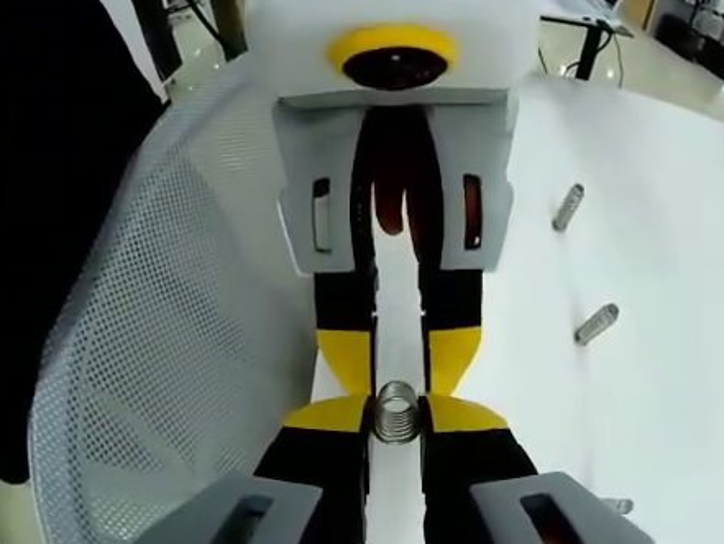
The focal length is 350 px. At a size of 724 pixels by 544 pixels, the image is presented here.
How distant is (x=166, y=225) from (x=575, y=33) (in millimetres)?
3664

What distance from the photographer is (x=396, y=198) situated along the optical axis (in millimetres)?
143

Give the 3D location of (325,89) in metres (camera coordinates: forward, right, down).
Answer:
(0.084, -0.010, -0.048)

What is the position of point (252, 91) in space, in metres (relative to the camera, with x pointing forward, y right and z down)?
(0.261, -0.098, -0.153)

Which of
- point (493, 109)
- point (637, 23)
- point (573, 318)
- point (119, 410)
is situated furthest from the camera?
point (637, 23)

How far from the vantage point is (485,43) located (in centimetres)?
5.7

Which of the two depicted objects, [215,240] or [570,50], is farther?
[570,50]

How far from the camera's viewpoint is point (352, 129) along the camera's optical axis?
4.36 inches

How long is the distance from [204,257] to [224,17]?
2.326 metres

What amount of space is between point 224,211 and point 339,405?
21.4 centimetres

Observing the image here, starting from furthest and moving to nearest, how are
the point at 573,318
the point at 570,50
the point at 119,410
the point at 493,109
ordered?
the point at 570,50, the point at 573,318, the point at 119,410, the point at 493,109

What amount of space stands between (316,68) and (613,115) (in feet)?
1.855

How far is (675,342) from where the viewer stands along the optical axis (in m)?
0.227

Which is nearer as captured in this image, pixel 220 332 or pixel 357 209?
pixel 357 209

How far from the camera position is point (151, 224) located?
8.23 inches

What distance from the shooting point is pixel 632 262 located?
0.913 ft

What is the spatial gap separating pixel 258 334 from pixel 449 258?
22.9 cm

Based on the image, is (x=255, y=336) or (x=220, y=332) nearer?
(x=220, y=332)

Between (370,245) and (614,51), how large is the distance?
365.2 cm

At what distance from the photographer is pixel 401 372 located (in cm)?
25.8

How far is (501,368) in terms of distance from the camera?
24.9 cm

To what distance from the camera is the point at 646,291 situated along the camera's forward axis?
0.851ft

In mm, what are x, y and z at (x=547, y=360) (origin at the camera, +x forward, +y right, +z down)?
(246, 148, 74)
